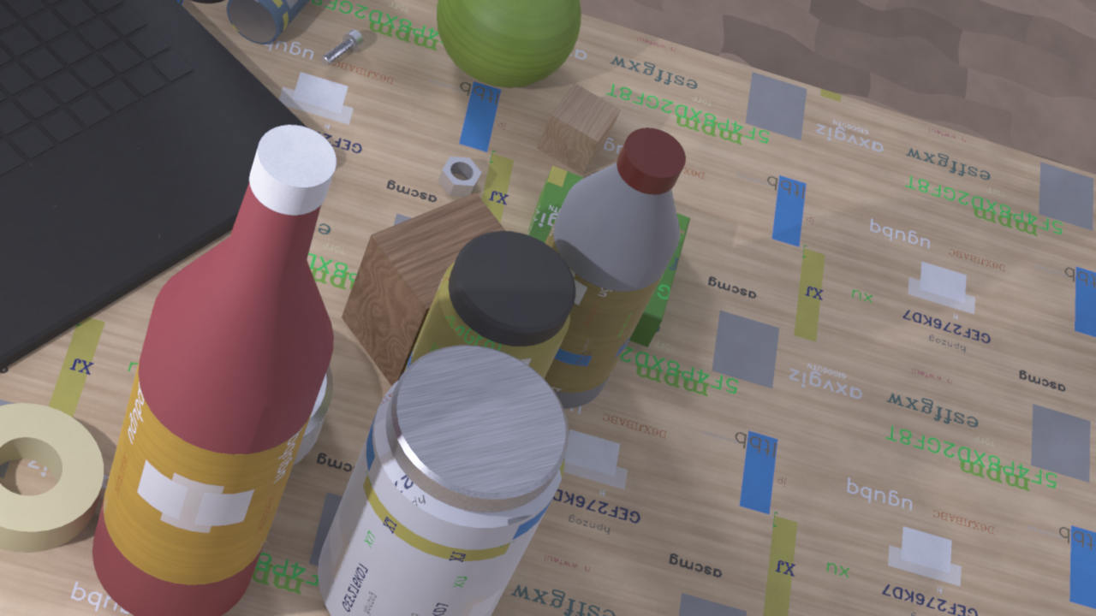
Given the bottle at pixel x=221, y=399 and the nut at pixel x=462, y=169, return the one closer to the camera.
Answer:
bottle
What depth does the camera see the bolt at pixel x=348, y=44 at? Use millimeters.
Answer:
1372
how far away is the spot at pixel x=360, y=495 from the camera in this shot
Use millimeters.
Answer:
1099
